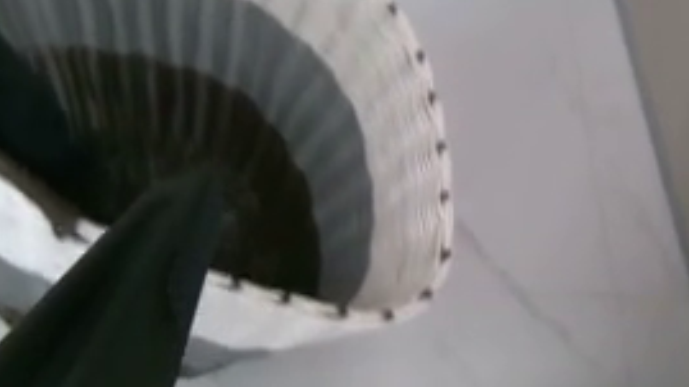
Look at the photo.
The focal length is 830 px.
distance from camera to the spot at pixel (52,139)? Maybe 66.1 cm.
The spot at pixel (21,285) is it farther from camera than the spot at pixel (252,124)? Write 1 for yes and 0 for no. 0
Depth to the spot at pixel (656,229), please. It's roughly 126.1 cm from the lens.
